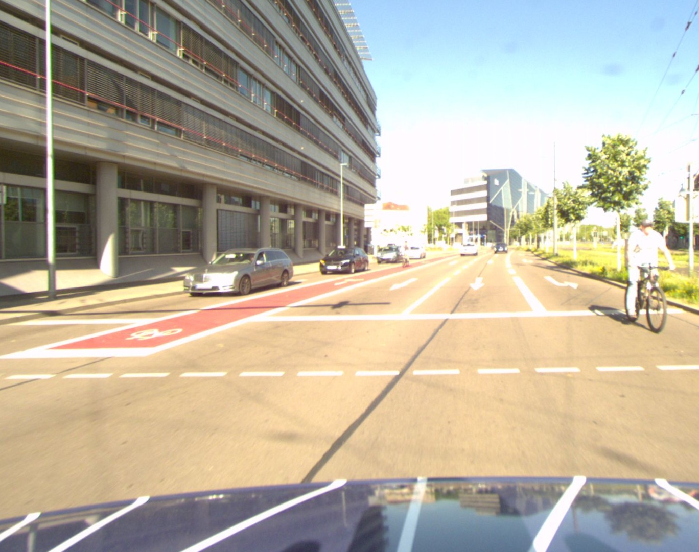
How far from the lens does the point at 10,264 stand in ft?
48.8

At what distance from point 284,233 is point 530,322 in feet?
84.6

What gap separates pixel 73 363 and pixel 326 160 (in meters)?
32.5

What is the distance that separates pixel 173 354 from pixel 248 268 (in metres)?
8.06

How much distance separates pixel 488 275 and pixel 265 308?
510 inches

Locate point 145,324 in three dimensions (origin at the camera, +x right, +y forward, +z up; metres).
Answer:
(-4.29, 11.15, -1.02)

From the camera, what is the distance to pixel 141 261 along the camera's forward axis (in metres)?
19.4

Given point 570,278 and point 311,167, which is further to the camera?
point 311,167

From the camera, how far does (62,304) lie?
560 inches

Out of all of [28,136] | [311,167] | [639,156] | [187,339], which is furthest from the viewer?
[311,167]

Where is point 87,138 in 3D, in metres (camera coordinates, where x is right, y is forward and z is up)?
(-7.83, 15.52, 4.28)

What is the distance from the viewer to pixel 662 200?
45.1 m

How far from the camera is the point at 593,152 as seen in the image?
17.6 metres

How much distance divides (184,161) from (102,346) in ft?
41.8

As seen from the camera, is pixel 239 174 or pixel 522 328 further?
pixel 239 174

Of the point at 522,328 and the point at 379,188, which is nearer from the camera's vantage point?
the point at 522,328

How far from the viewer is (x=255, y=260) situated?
648 inches

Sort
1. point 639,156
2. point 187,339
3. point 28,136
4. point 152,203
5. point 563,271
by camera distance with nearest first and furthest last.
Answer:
point 187,339 < point 28,136 < point 639,156 < point 152,203 < point 563,271

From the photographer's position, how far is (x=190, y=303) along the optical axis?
1485cm

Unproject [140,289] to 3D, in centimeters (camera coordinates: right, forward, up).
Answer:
(-707, 1780, -42)

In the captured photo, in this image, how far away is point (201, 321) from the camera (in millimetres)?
11155

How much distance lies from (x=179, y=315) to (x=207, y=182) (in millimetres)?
10721

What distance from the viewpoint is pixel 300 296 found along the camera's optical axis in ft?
50.7
